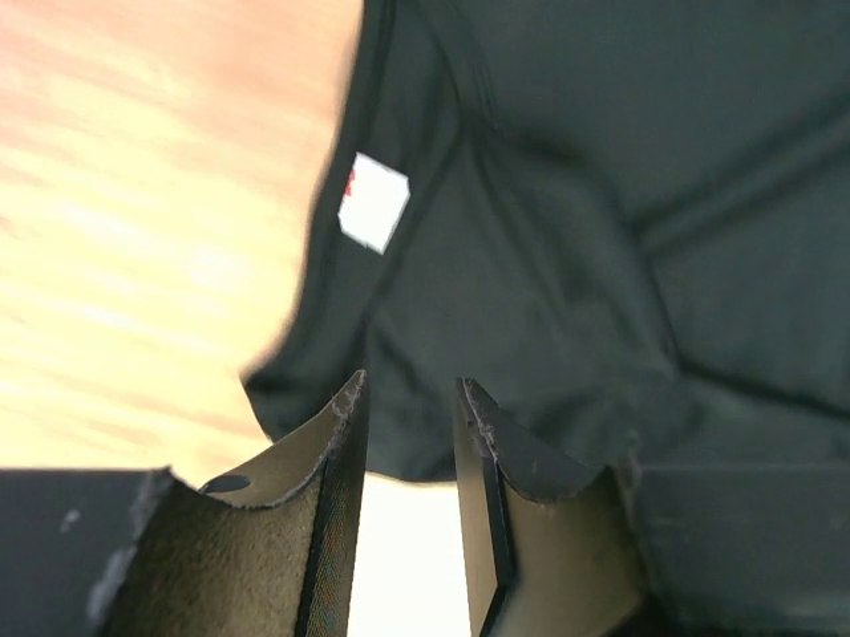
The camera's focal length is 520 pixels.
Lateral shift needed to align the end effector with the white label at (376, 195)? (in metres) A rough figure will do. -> Around 0.02m to the left.
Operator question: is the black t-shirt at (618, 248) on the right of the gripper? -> yes
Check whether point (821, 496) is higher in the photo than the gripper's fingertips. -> No.
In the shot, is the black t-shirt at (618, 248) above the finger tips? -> Yes.
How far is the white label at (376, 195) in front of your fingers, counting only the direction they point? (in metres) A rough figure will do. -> 0.11m from the fingertips.
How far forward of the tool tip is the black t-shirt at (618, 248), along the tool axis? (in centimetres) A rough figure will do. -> 10cm ahead.
